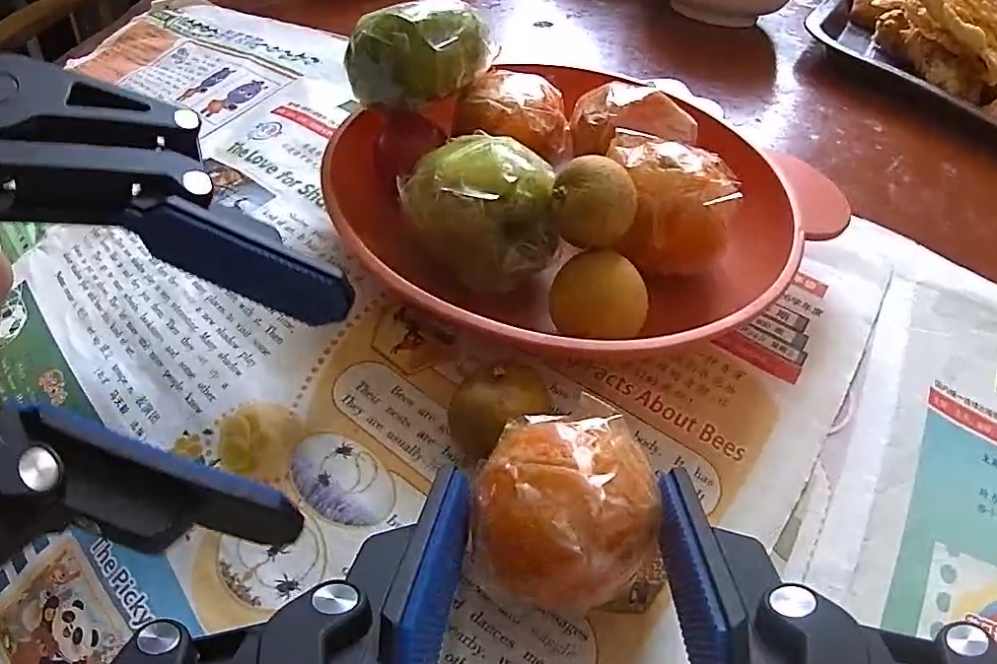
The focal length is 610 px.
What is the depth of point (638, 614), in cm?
11.9
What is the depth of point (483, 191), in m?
0.149
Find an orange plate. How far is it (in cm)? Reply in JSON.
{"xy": [767, 289], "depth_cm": 14.9}
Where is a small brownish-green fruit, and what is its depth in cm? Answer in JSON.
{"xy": [498, 409], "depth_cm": 13.0}
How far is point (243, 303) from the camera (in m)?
0.170
